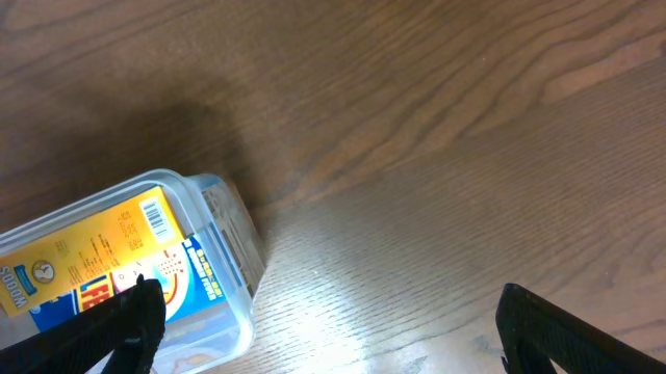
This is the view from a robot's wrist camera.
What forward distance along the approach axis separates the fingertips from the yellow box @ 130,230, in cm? 11.3
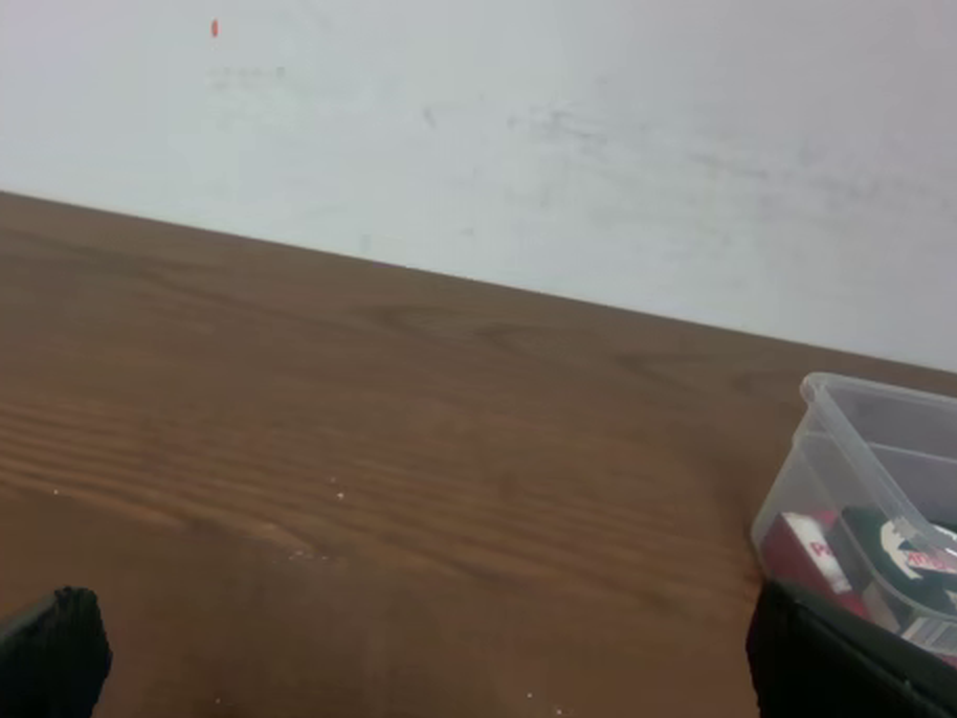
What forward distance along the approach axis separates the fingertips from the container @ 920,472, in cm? 23.4
